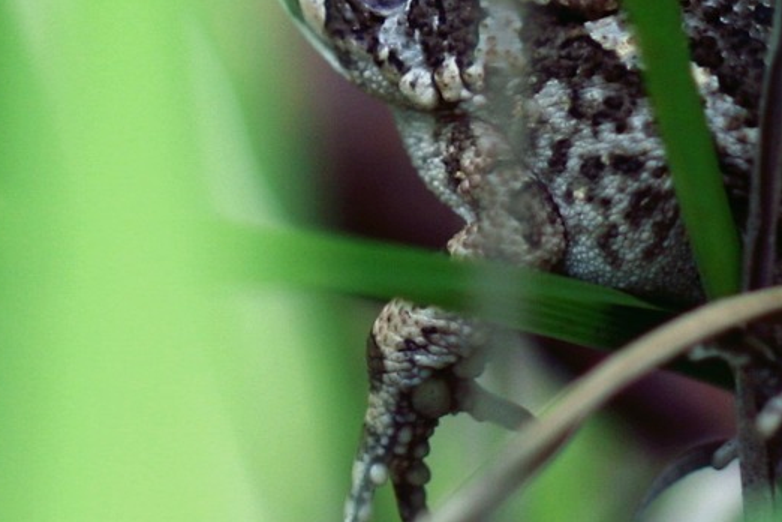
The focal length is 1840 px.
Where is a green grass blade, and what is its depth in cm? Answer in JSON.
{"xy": [659, 20], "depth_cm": 11.2}
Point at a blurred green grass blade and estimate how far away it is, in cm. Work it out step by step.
Position in the image: (450, 287)
Endpoints: (238, 245), (661, 321)
Apparent span = sqrt((661 - 238)^2 + (321 - 245)^2) = 430 px
Physical span ≈ 2.6 cm
Depth = focal length * physical span / apparent span = 1840 * 2.6 / 430 = 11.1 cm
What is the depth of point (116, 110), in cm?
7.7
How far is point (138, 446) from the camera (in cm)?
7.5
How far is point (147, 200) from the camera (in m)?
0.08
